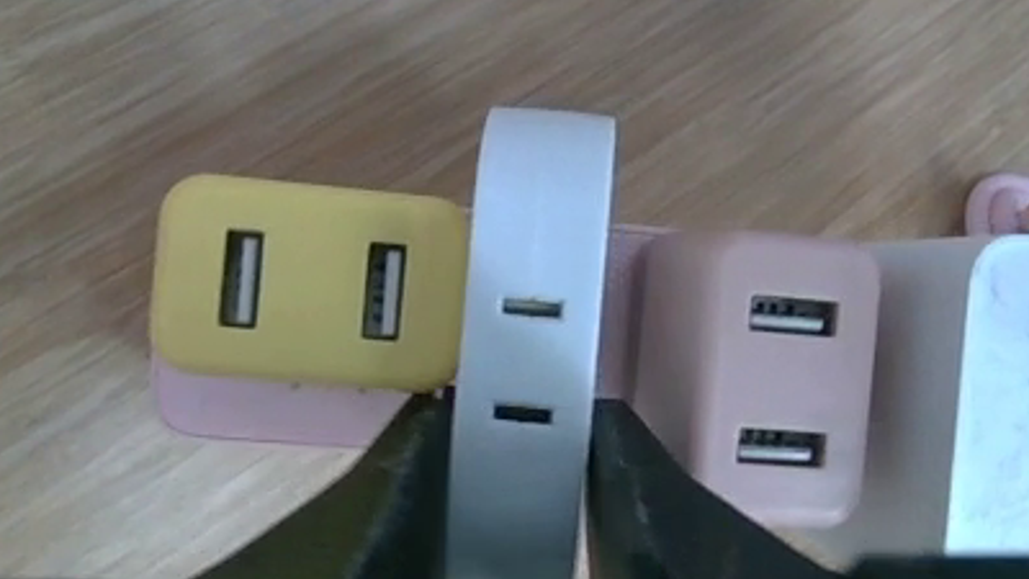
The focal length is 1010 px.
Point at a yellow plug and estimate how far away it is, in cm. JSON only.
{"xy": [299, 284], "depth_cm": 12.9}
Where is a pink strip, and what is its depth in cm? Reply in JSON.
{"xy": [214, 407], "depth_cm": 16.3}
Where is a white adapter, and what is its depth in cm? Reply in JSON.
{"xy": [1027, 348], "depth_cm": 12.9}
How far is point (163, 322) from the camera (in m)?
0.13
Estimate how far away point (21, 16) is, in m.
0.17
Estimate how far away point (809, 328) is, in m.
0.14
